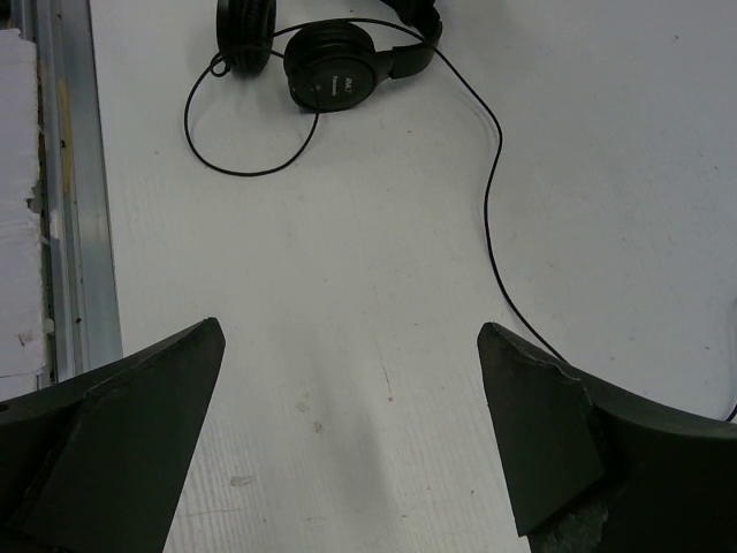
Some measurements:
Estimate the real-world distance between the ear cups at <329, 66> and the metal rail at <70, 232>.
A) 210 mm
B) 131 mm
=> A) 210 mm
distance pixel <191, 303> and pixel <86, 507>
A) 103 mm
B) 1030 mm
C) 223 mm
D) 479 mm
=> C) 223 mm
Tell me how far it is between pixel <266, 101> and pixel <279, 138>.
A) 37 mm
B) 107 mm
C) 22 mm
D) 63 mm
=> A) 37 mm
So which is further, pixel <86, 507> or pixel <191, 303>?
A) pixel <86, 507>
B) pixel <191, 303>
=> B) pixel <191, 303>
